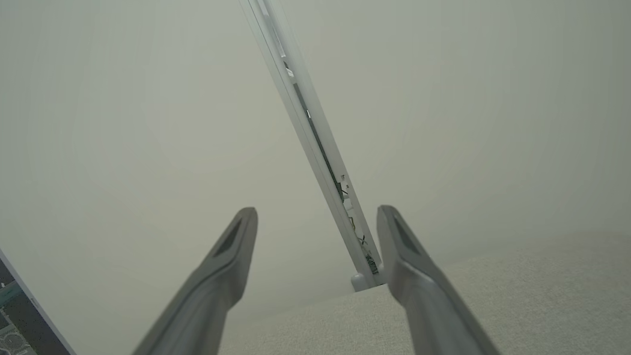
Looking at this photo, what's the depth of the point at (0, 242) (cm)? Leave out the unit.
82.4
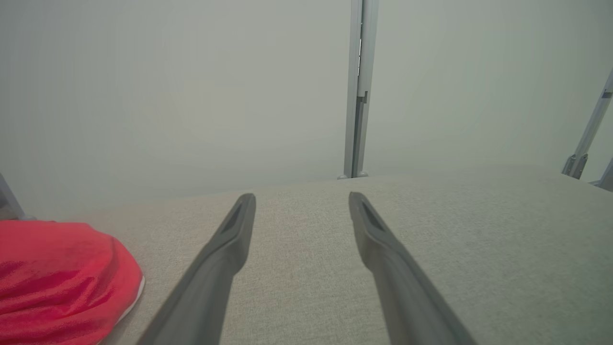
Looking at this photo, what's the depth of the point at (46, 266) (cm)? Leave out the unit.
18.1
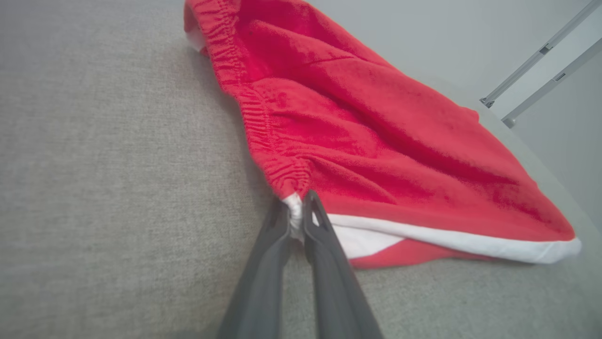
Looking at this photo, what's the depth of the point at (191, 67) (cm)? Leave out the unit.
16.1
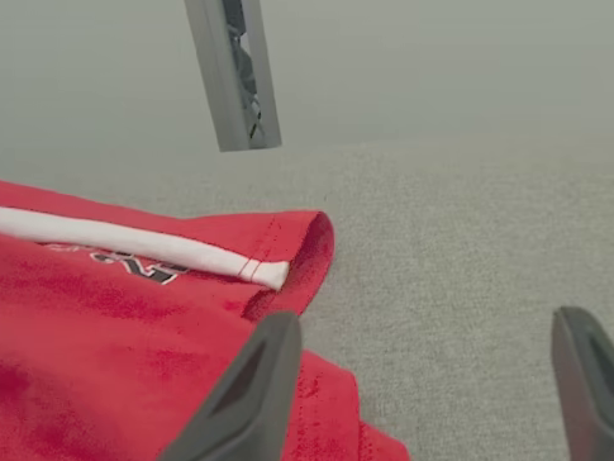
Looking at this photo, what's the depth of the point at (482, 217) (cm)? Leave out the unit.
30.8
